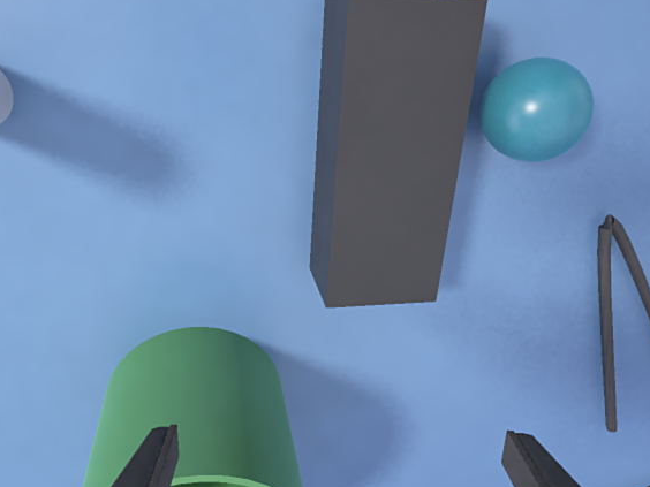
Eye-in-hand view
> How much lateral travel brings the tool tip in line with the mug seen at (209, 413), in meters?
left by 0.042 m
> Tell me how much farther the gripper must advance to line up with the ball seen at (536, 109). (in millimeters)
117 mm
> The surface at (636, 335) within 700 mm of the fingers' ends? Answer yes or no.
yes
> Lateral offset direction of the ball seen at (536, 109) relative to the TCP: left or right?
right
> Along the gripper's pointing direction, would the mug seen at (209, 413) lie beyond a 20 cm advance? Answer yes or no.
no
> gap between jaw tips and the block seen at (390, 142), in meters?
0.122 m
